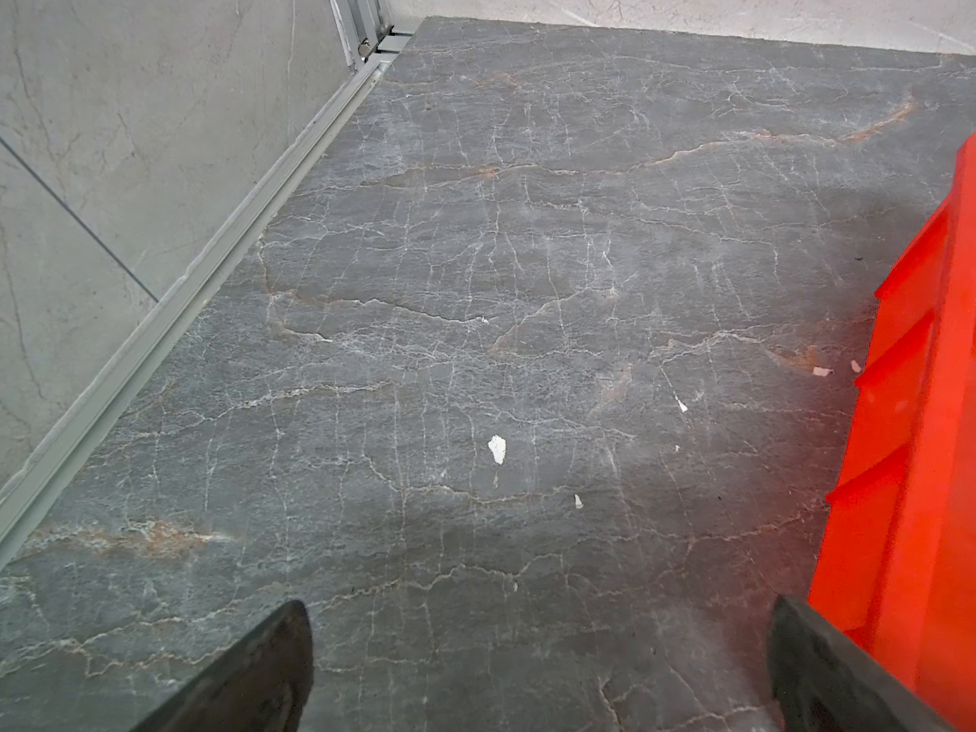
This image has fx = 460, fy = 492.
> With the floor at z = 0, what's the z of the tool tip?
5.0 cm.
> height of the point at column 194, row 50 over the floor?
4.4 cm.
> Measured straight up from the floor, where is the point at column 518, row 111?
0.0 cm.
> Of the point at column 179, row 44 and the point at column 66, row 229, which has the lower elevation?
The point at column 66, row 229.
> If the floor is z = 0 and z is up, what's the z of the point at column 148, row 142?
2.6 cm.
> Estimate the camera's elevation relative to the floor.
15.6 cm.
